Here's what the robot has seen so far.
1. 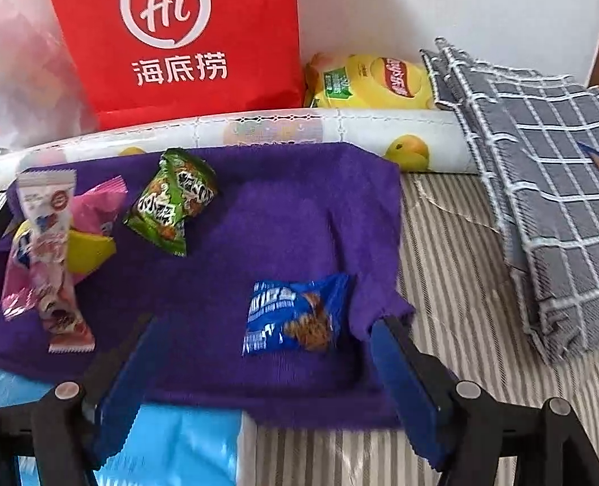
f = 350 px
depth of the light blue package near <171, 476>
Roughly 107 mm

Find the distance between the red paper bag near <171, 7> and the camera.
Roughly 225 mm

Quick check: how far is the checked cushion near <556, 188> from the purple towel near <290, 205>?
Roughly 235 mm

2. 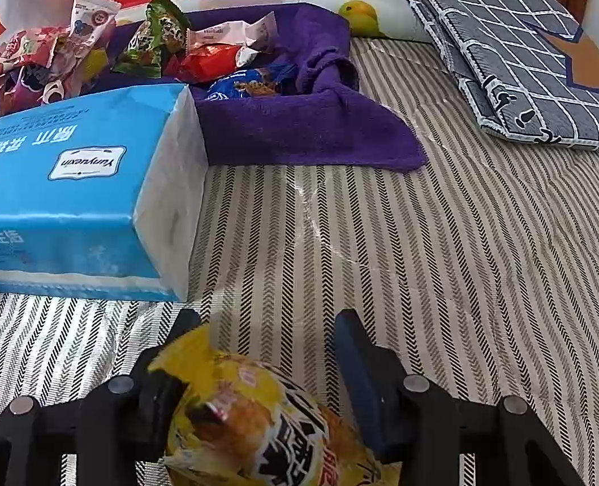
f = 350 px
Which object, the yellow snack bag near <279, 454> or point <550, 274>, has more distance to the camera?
Point <550, 274>

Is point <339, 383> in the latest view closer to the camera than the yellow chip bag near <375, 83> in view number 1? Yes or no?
Yes

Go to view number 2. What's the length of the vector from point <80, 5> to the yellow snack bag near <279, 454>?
Roughly 297 mm

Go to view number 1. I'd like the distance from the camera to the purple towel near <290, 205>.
Roughly 274 mm

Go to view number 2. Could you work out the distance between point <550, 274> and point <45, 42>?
Roughly 342 mm

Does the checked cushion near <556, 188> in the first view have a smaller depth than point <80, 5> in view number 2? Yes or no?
No

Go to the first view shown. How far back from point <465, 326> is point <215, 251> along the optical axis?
Roughly 34 mm

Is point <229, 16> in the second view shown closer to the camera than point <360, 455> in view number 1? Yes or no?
No

